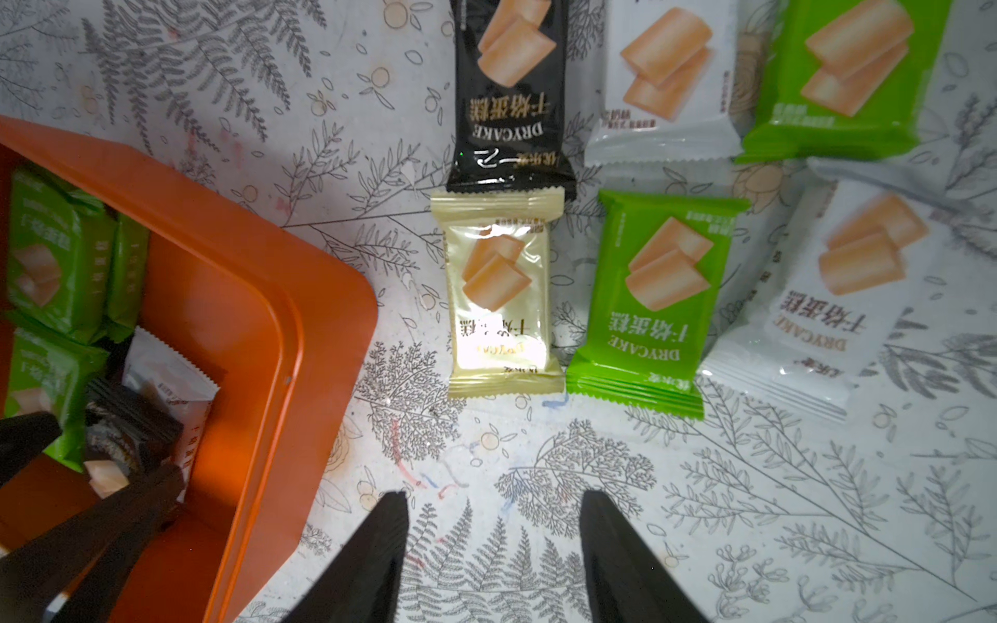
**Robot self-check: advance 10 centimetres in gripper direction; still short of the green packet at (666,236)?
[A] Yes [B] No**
[B]

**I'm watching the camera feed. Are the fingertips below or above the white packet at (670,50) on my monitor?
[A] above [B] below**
[B]

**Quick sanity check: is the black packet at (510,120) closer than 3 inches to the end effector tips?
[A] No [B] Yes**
[A]

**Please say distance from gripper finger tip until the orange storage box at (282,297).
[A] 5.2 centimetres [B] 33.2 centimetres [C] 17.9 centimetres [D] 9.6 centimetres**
[D]

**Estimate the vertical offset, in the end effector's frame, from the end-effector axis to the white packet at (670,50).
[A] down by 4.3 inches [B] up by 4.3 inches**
[B]

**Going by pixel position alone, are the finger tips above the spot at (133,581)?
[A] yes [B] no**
[A]

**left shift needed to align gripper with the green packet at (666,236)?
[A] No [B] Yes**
[A]

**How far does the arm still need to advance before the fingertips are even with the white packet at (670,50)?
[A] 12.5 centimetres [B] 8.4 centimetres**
[B]

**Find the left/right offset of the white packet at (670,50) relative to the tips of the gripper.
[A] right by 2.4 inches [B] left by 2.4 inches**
[A]

